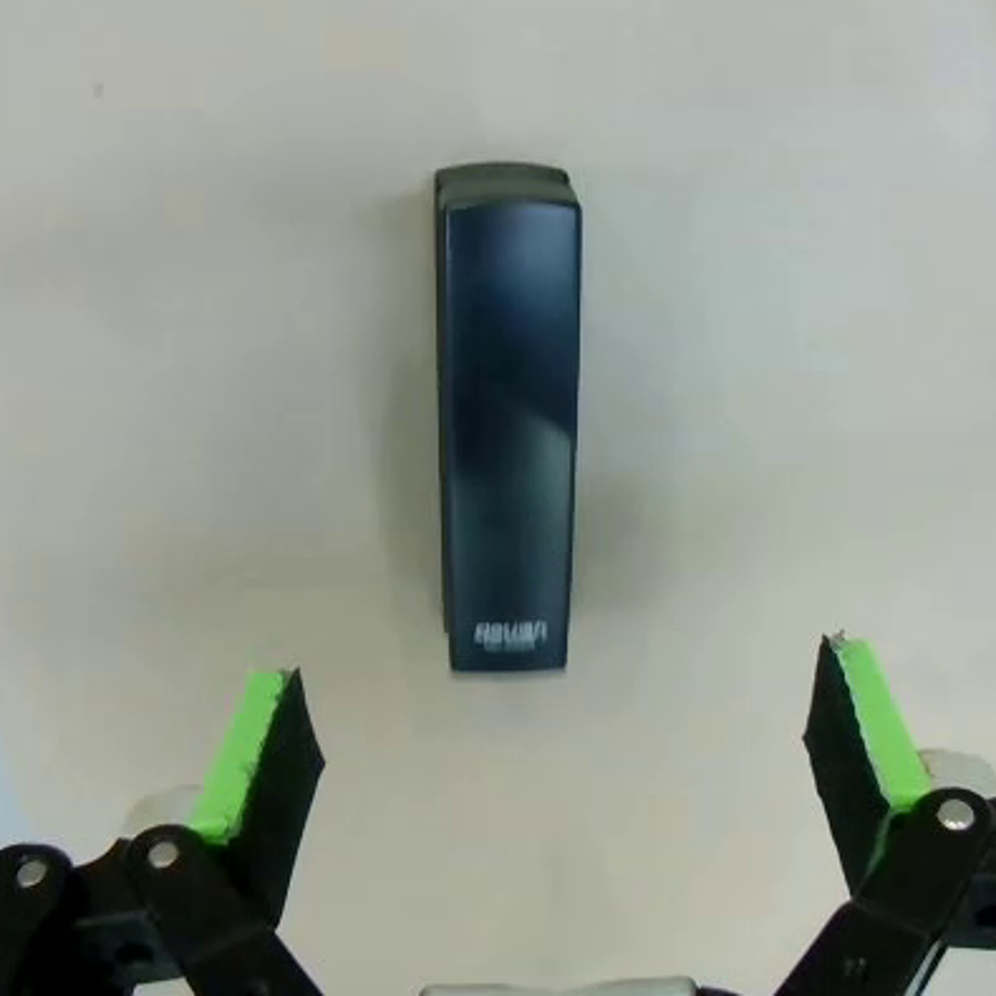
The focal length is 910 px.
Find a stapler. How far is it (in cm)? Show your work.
Position in the image: (508, 419)
Edge pixels: (440, 418), (576, 418)
Size in pixels = 576 - 440 = 136 px
True size: about 2.8 cm
Distance from the camera = focal length * true size / size in pixels = 910 * 2.8 / 136 = 18.7 cm
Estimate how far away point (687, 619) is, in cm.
24.7
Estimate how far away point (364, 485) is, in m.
0.235
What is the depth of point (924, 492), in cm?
24.4
